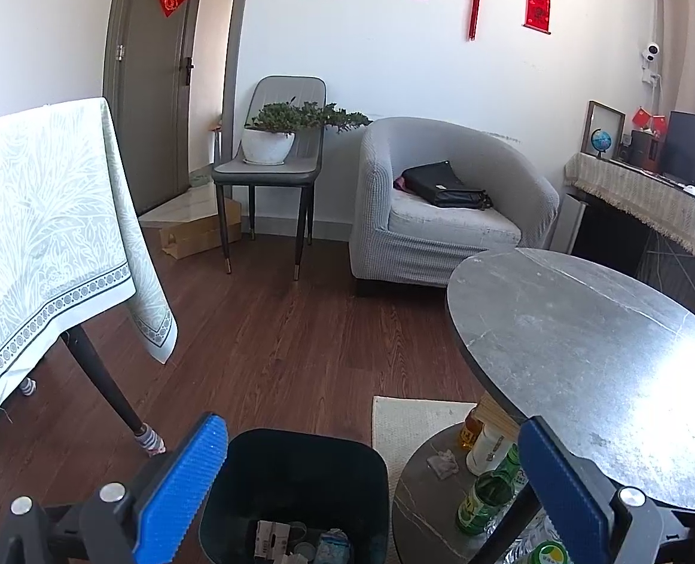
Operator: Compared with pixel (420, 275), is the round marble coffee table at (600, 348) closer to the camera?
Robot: yes
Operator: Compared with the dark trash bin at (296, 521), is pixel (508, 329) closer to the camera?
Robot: yes
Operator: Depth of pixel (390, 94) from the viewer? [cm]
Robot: I'd estimate 155.8 cm.
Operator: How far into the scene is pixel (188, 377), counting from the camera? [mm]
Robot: Looks like 932 mm.
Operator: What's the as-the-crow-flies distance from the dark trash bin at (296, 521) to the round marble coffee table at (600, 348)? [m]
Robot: 0.586 m or so.
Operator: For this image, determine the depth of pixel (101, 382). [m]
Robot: That's 0.543 m.
